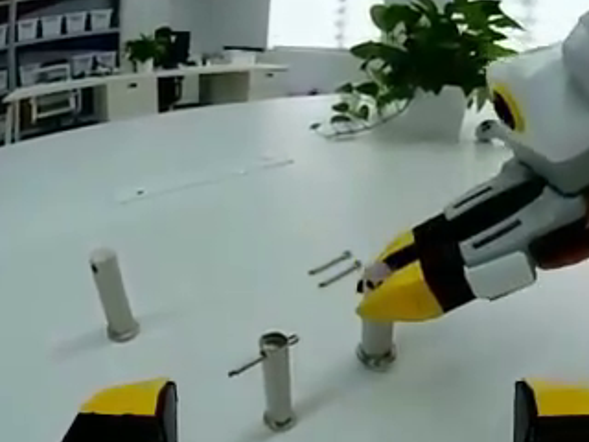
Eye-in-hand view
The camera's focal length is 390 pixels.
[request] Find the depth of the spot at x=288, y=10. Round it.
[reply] approx. 3.84 metres
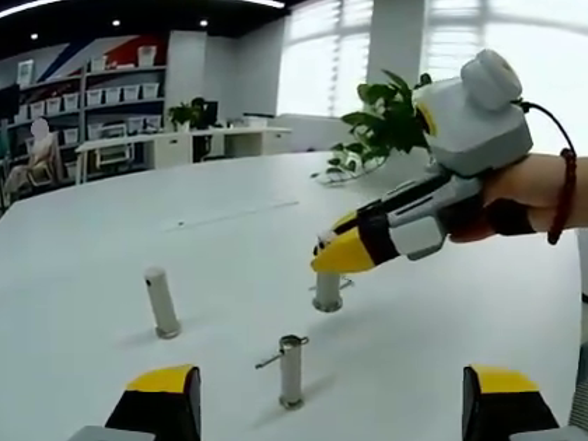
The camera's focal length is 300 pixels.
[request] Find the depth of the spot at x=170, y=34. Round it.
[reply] approx. 4.25 metres
